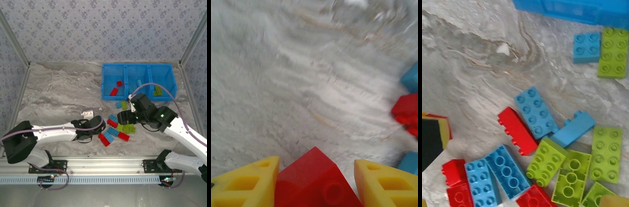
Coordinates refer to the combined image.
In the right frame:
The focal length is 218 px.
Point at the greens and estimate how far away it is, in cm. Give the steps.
Position in the image: (606, 155)
Edges: (603, 181), (608, 127)
Apparent size = √((608 - 603)² + (181 - 127)²) = 54 px
Real size ≈ 6.4 cm
Distance = focal length × real size / apparent size = 218 × 6.4 / 54 = 25.8 cm
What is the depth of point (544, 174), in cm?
25.8
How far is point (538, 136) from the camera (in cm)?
26.9
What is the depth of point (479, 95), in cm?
32.4
